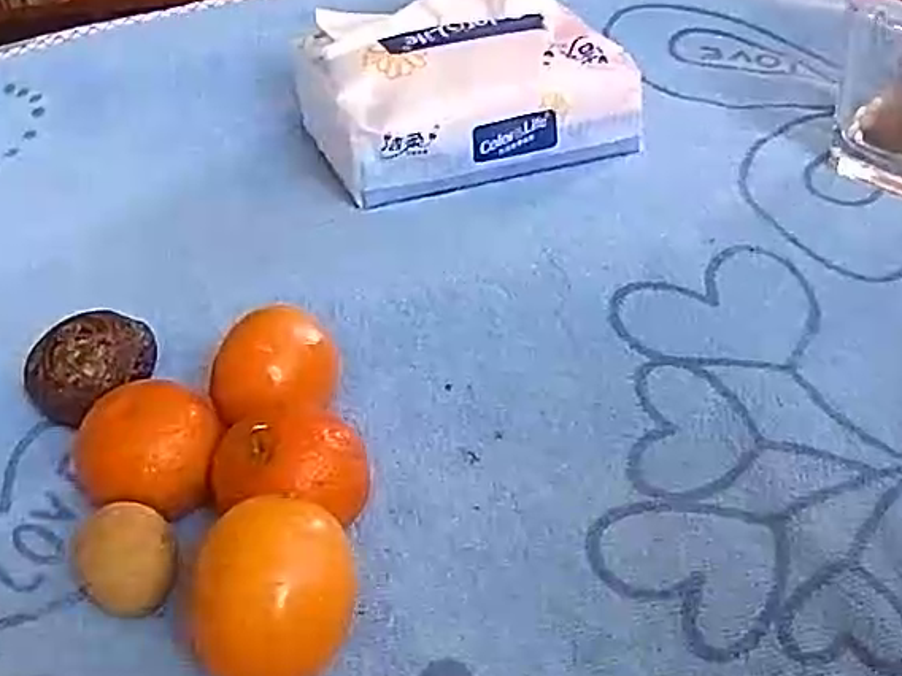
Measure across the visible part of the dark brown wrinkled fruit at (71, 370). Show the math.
Actual size ≈ 4.1 cm
Edges: (30, 398), (142, 324)
Size in pixels = √((142 − 30)² + (398 − 324)²) = 134 px
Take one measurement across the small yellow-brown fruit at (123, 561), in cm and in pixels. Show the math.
Actual size ≈ 2.7 cm
Edges: (123, 502), (123, 614)
Size in pixels = 614 − 502 = 112 px
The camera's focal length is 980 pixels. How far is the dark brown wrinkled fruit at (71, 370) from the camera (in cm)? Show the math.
Distance = focal length × actual size / size in pixels = 980 × 4.1 / 134 = 30.0 cm
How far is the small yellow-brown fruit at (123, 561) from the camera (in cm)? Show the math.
Distance = focal length × actual size / size in pixels = 980 × 2.7 / 112 = 23.6 cm
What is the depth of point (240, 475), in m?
0.23
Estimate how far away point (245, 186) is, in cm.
38.9
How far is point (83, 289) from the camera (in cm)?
34.4
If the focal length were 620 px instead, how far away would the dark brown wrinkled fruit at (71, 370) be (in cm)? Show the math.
Distance = focal length × actual size / size in pixels = 620 × 4.1 / 134 = 19.0 cm
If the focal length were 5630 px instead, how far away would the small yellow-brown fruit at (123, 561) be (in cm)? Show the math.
Distance = focal length × actual size / size in pixels = 5630 × 2.7 / 112 = 135.7 cm
